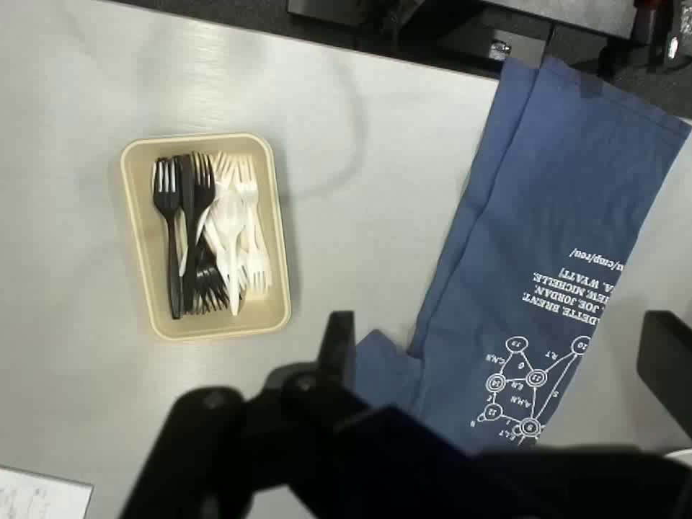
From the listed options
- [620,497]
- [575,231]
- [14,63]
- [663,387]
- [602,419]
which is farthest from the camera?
[602,419]

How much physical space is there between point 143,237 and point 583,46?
956mm

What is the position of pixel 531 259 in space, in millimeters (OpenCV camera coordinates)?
(233, 0, 645)

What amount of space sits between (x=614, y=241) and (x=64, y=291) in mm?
660

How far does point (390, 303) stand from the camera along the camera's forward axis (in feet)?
2.154

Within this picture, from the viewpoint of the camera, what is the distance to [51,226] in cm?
60.9

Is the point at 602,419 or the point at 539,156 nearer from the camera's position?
the point at 539,156

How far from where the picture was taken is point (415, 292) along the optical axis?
655mm

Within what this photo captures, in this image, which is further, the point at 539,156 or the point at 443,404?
the point at 443,404

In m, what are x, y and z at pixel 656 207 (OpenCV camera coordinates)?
(0.395, -0.067, 0.642)

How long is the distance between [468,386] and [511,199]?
0.247 m

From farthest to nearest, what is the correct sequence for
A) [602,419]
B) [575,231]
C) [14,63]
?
[602,419]
[575,231]
[14,63]

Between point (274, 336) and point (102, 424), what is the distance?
233mm

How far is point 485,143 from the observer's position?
609mm

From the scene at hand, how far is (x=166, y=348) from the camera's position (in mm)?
653

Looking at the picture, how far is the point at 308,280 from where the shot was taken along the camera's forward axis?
0.644 meters

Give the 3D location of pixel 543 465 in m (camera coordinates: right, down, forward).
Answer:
(0.035, 0.036, 0.090)

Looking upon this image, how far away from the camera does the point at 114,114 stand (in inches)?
22.95

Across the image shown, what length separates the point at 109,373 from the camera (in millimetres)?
655

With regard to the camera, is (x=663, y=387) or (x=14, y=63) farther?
(x=14, y=63)

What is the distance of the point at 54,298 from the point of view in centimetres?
62.9

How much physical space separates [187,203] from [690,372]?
1.777ft

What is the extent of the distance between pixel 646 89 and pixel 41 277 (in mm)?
1396
